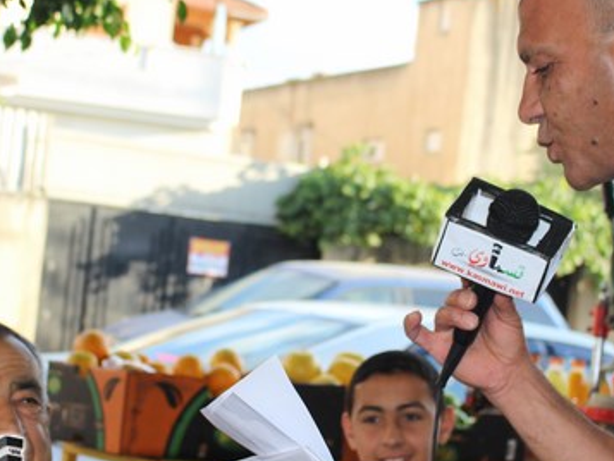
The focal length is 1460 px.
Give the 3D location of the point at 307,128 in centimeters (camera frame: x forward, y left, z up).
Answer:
(3135, 0, 220)

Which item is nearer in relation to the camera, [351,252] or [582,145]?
[582,145]

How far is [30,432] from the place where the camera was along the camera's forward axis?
295 centimetres

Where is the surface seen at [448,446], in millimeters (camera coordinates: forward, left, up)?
(4806, -465, -712)

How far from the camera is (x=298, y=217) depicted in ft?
59.0

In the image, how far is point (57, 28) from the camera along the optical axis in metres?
6.18

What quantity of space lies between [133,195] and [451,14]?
9.27 metres

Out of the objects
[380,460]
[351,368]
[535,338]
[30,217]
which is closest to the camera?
[380,460]

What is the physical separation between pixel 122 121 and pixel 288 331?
15.1 meters

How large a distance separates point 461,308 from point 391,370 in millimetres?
1979

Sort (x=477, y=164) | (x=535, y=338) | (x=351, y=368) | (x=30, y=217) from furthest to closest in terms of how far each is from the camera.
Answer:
1. (x=477, y=164)
2. (x=30, y=217)
3. (x=535, y=338)
4. (x=351, y=368)

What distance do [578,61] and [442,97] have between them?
2362 cm

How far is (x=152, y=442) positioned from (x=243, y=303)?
495cm

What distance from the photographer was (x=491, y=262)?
2.11 metres

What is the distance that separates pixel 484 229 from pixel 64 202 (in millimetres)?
15357

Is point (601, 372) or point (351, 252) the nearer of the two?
point (601, 372)

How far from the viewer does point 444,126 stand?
2543 centimetres

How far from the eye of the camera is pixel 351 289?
9.73 m

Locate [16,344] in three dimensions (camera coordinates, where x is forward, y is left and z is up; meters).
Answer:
(3.03, 0.60, -0.24)

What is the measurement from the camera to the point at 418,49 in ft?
85.4

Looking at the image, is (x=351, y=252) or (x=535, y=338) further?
(x=351, y=252)

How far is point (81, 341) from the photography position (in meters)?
5.57

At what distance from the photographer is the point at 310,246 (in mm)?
18234
